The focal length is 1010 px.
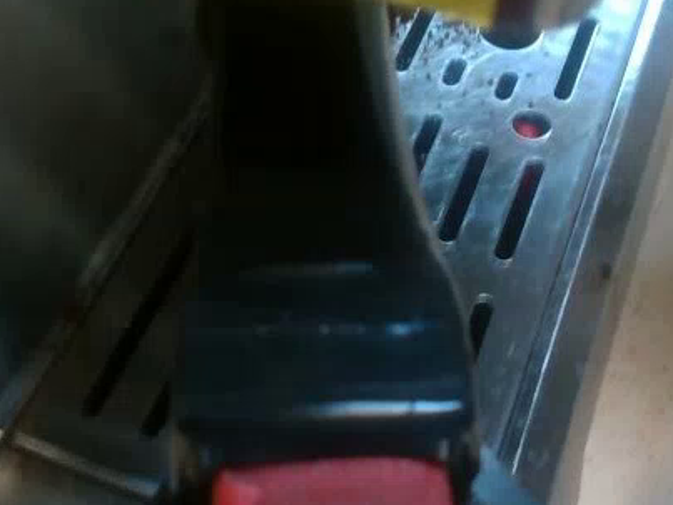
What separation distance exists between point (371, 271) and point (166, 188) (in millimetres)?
189

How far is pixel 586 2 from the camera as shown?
0.221 ft

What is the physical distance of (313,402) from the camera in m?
0.092

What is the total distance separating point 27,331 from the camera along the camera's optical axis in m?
0.243

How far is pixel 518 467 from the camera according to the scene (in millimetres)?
236

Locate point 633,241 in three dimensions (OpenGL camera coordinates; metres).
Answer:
(0.084, 0.003, -0.294)

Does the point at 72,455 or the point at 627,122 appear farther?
the point at 627,122

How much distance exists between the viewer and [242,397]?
9.2 centimetres

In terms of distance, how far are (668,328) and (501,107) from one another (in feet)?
0.290

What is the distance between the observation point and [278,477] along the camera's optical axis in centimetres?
9.2

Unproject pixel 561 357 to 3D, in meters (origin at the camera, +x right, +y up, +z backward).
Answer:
(0.056, -0.026, -0.255)

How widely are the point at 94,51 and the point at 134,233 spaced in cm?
5.7

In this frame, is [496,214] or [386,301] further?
[496,214]

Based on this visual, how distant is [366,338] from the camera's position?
96mm

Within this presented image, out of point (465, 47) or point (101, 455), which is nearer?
point (101, 455)

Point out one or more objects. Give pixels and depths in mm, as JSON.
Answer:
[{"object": "slotted drip tray", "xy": [535, 181], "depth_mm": 286}]

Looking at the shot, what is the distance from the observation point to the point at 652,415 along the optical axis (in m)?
0.304

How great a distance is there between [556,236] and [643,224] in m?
0.045
